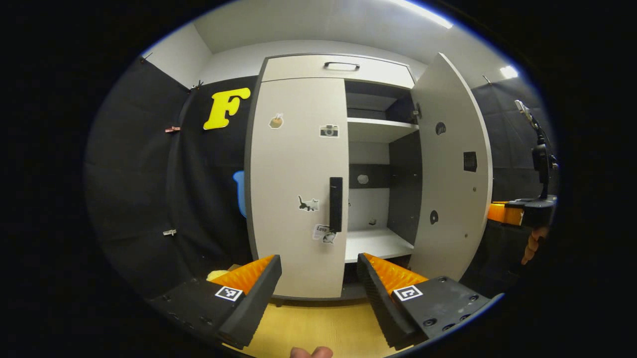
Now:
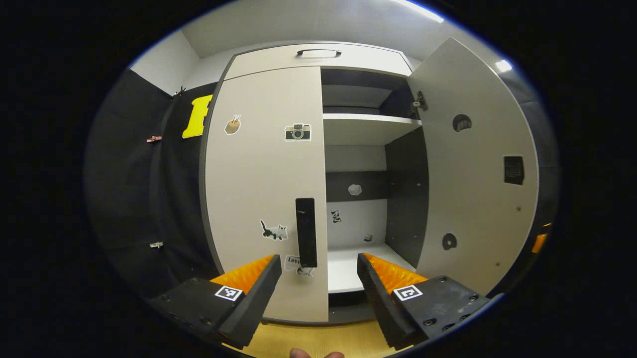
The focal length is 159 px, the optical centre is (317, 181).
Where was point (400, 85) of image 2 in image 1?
[404, 95]
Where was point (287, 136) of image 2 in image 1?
[321, 133]
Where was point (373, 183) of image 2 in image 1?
[378, 174]
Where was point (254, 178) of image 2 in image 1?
[294, 163]
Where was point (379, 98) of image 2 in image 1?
[386, 104]
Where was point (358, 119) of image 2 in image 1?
[371, 123]
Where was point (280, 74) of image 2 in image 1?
[312, 83]
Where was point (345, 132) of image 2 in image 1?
[362, 132]
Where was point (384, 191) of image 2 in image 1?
[387, 181]
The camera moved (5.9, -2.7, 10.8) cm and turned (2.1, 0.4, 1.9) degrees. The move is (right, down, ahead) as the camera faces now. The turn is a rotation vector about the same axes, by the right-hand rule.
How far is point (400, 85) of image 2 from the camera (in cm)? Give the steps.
Same point in image 1: (404, 95)
Lens distortion: too large to triangulate
Depth ~ 33.7 cm
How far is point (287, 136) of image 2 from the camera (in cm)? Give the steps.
Same point in image 1: (321, 133)
Lens distortion: too large to triangulate
Depth ~ 28.1 cm
